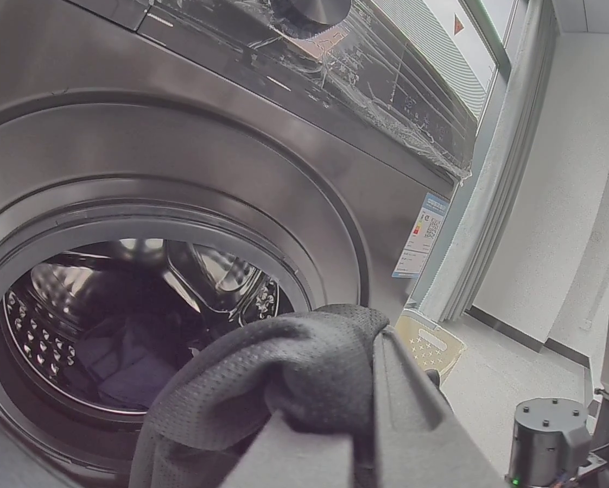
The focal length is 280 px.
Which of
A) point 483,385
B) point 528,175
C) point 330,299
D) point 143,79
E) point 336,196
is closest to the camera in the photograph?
point 143,79

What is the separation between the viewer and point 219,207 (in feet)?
0.655

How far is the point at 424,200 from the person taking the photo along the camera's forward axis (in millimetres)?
298

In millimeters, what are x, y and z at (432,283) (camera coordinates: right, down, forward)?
(845, 296, 1806)

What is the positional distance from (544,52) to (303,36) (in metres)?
2.680

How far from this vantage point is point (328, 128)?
0.198 meters

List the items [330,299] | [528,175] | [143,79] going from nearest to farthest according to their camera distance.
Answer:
[143,79] < [330,299] < [528,175]

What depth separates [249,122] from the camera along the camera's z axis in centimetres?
17.0

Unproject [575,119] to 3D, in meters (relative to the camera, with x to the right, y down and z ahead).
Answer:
(2.207, -0.913, 1.487)

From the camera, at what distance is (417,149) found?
25.2cm

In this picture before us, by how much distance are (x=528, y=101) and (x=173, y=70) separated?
233.5 centimetres

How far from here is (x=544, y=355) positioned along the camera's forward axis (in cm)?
167.5

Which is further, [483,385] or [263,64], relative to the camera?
[483,385]

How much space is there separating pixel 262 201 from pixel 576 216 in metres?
2.457

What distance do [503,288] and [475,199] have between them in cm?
88.6

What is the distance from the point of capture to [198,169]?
180mm

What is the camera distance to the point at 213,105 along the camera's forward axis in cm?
15.5

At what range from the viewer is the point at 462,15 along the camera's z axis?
1114mm

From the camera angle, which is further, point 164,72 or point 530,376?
point 530,376

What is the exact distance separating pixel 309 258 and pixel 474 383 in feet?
4.623

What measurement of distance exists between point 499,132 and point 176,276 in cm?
196.6

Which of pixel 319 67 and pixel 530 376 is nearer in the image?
pixel 319 67

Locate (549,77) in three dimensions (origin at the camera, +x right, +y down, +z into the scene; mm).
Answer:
(2151, -1386, 1605)
